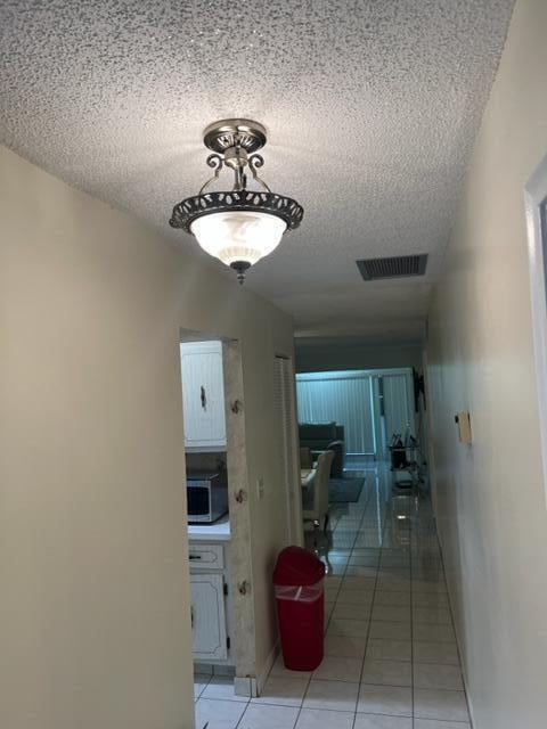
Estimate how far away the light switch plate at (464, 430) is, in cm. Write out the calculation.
Opposite edges: (462, 411), (466, 445)
Actual span ≈ 12.7 cm
Apparent span = √((466 − 462)² + (445 − 411)²) = 34 px
Focal length ≈ 520 px
Depth = focal length × actual span / apparent span = 520 × 12.7 / 34 = 194.2 cm
